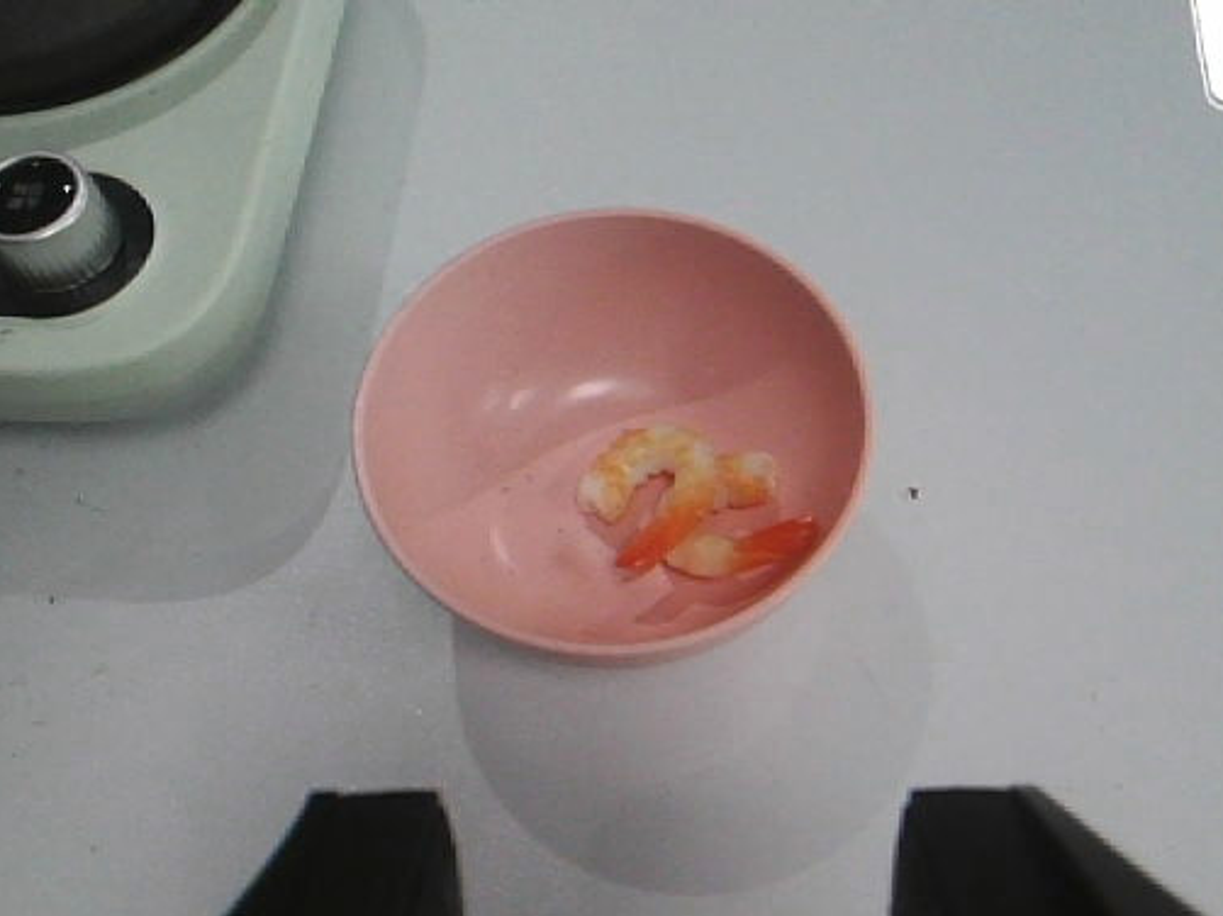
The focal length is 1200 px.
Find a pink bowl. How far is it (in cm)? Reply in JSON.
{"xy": [583, 327], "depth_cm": 35.8}
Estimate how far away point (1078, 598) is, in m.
0.350
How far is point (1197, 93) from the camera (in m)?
0.433
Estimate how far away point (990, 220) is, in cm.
41.1
